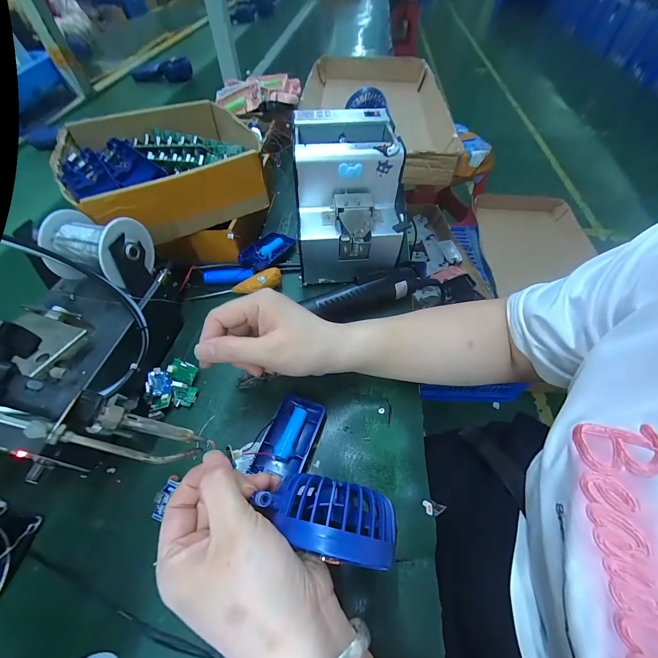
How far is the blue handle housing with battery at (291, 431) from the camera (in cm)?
28.9
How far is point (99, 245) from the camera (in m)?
0.255
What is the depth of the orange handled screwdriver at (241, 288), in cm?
39.7
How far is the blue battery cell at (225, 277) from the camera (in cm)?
40.5
